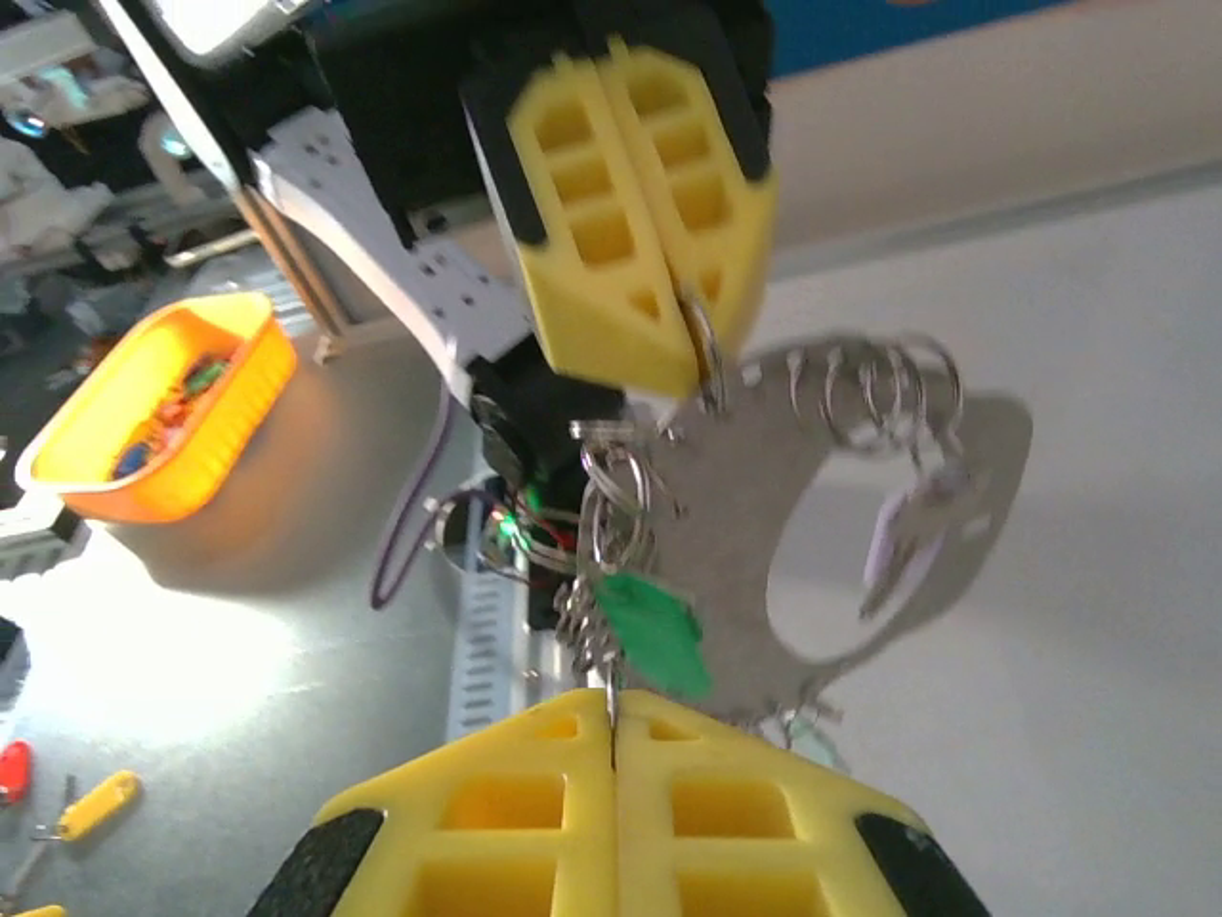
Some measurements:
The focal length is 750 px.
Q1. What's the distance to the orange bowl @ x=161, y=411 from the camera position? Use a full sentence.
A1. The range from the camera to the orange bowl @ x=161, y=411 is 0.725 meters.

Q2. Any idea how wide the orange bowl @ x=161, y=411 is? Use a full sentence.
A2. The width of the orange bowl @ x=161, y=411 is 0.245 meters.

